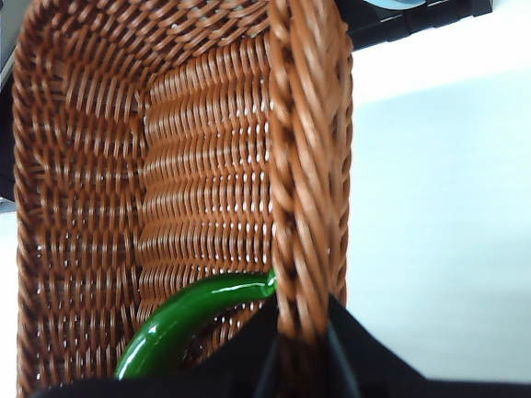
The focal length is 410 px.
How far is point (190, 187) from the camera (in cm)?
22.1
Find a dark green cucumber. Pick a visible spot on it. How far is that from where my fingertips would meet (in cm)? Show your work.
Where the fingertips would meet: pixel (301, 299), depth: about 13.4 cm
Dark green cucumber: pixel (188, 321), depth: about 17.3 cm
Ahead = object depth - fingertip depth = 17.3 - 13.4 = 3.9 cm
Right of the fingertips: about -4.7 cm
Down from the fingertips: about 1.7 cm
Total distance = sqrt(ahead^2 + right^2 + down^2) = sqrt(3.9^2 + (-4.7)^2 + 1.7^2) = 6.3 cm
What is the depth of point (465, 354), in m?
0.27
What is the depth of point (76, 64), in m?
0.23
